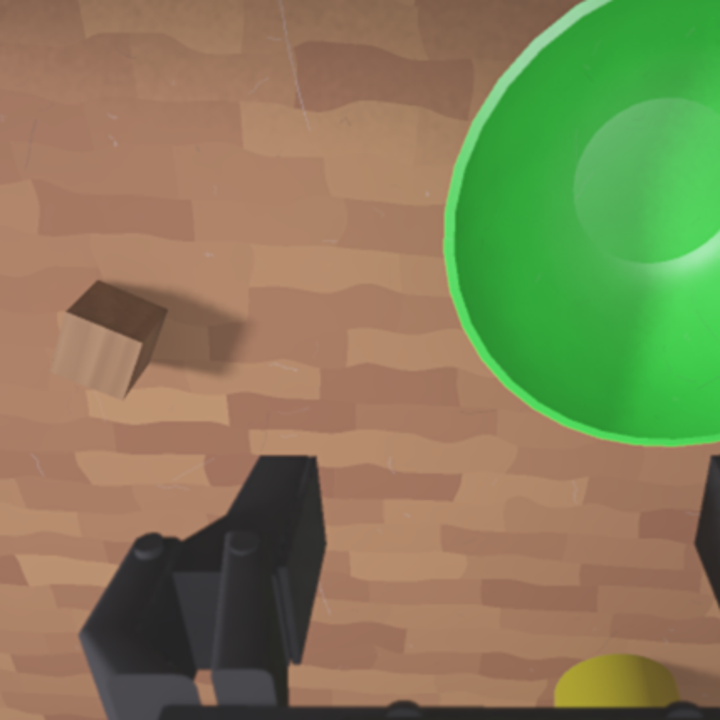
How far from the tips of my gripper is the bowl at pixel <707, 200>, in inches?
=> About 7.1 inches.
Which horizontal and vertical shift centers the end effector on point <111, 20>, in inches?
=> It needs 5.0 inches to the left and 2.8 inches up.
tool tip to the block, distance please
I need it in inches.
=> 7.9 inches.
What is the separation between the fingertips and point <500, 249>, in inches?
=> Looks like 5.5 inches.
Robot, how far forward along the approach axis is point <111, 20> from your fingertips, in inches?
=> That'd be 6.5 inches.
